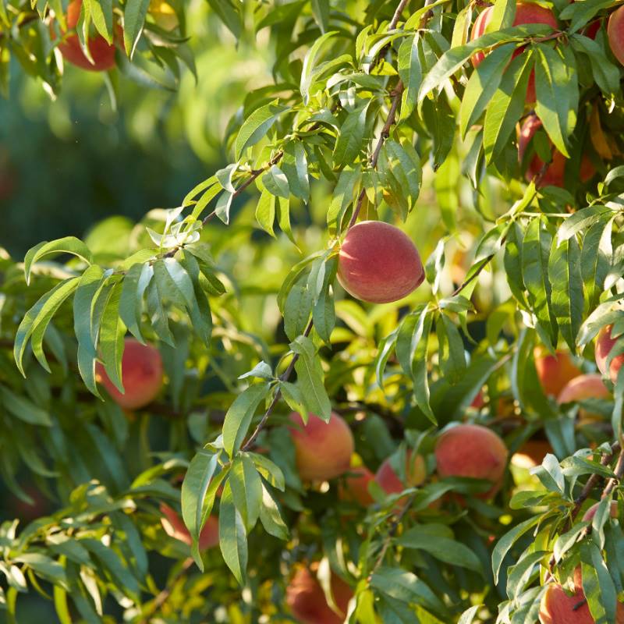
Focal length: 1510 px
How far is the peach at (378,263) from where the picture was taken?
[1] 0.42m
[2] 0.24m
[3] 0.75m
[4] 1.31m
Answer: 4
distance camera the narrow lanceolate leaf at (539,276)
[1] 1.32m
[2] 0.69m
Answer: 1
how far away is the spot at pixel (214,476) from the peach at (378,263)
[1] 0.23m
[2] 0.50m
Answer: 1
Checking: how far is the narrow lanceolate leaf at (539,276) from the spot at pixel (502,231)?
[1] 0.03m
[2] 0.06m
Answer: 2
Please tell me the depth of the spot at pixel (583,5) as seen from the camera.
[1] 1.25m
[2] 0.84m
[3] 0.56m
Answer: 1
